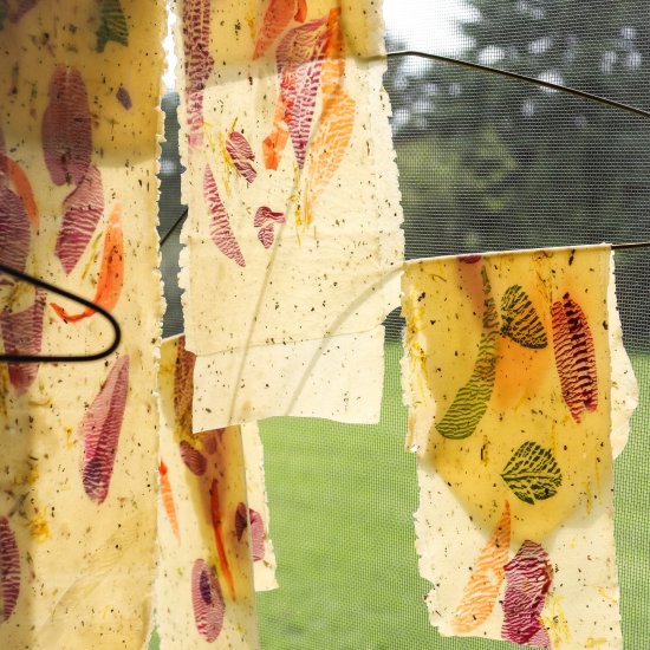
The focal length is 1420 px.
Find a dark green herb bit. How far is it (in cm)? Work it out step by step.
Position in the image: (533, 473)
Edges: (521, 446), (544, 499)
Size in the image = √((544 − 521)² + (499 − 446)²) = 58 px
Real size ≈ 2.4 cm
Distance = focal length × real size ÷ size in the image = 1420 × 2.4 ÷ 58 = 58.8 cm
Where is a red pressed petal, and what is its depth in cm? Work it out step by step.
Position in the image: (574, 357)
Edges: (565, 293), (580, 420)
Size in the image = √((580 − 565)² + (420 − 293)²) = 128 px
Real size ≈ 5.3 cm
Distance = focal length × real size ÷ size in the image = 1420 × 5.3 ÷ 128 = 58.8 cm
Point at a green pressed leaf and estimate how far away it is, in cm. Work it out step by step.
Position in the image: (478, 379)
Edges: (459, 439), (483, 267)
Size in the image = √((483 − 459)² + (439 − 267)²) = 174 px
Real size ≈ 7.4 cm
Distance = focal length × real size ÷ size in the image = 1420 × 7.4 ÷ 174 = 60.4 cm
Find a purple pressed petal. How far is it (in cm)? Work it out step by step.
Position in the image: (104, 431)
Edges: (91, 499), (119, 357)
Size in the image = √((119 − 91)² + (499 − 357)²) = 145 px
Real size ≈ 5.5 cm
Distance = focal length × real size ÷ size in the image = 1420 × 5.5 ÷ 145 = 53.9 cm
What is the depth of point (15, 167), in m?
0.507
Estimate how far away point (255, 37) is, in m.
0.583
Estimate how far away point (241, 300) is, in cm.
59.0
